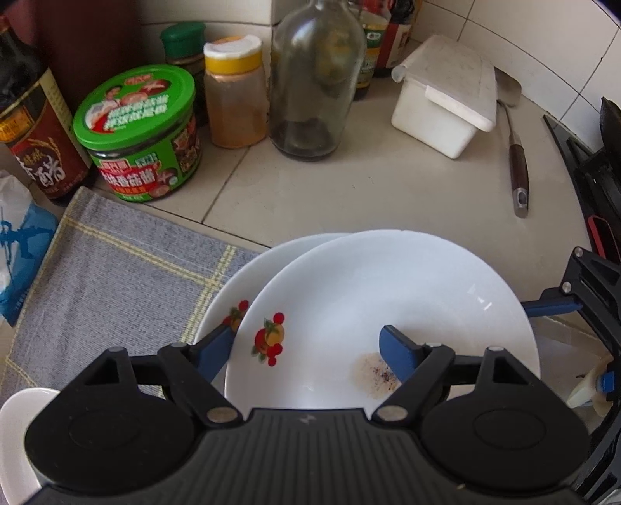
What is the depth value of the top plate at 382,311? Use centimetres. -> Roughly 15.4 centimetres from the viewpoint.
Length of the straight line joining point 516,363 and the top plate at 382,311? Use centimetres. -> Roughly 8.6 centimetres in a straight line.
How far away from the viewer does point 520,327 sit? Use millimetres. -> Maybe 130 millimetres.
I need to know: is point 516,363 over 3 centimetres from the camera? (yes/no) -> Yes.
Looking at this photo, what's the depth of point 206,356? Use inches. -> The depth is 4.1 inches.
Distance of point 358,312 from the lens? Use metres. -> I'd estimate 0.152 metres.
